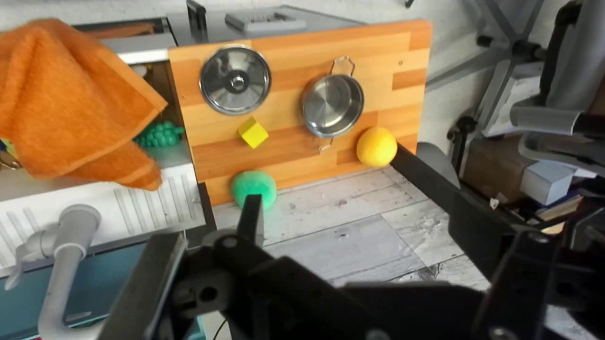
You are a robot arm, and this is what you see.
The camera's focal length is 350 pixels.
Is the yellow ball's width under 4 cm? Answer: No.
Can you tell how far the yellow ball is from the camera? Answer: ~57.7 cm.
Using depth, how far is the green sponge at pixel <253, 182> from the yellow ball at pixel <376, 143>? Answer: ~21.5 cm.
